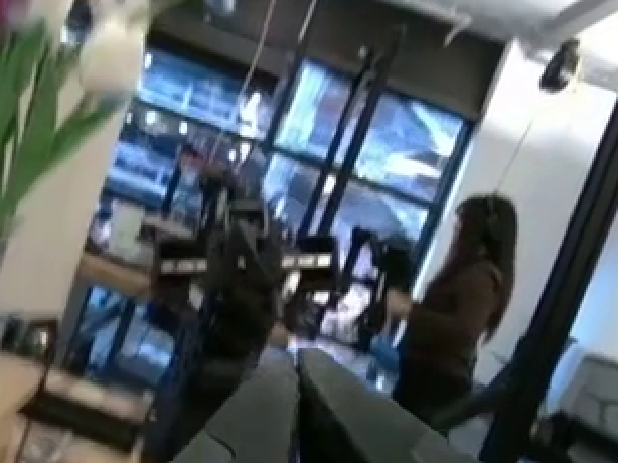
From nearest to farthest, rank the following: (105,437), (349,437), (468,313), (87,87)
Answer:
(349,437) < (87,87) < (105,437) < (468,313)

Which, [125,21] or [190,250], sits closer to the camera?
[125,21]

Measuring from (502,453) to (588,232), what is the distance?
0.284 m

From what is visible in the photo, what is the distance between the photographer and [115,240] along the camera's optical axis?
2.401 meters

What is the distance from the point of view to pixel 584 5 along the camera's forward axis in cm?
413.9

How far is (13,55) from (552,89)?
4.807 metres

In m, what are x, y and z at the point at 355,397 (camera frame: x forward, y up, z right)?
(0.084, -0.021, 0.006)

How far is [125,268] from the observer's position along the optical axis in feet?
7.132

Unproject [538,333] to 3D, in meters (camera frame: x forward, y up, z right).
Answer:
(0.805, -0.123, 0.272)

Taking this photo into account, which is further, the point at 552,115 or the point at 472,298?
the point at 552,115

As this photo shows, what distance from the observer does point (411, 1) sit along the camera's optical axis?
465.5cm

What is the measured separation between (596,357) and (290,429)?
2611mm

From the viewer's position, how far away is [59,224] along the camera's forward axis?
566 mm

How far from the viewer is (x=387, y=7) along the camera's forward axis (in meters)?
4.713

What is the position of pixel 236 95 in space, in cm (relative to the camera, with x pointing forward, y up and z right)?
(458.6, 94.5, -51.9)

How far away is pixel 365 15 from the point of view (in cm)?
469.4

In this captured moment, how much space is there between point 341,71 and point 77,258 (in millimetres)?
4264

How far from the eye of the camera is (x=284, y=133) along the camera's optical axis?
4.666 m

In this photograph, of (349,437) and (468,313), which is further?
(468,313)

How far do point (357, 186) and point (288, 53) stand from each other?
1.047 m

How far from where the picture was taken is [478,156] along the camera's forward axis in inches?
186.81

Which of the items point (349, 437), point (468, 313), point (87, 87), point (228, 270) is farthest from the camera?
point (468, 313)

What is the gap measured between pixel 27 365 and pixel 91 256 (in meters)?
1.760
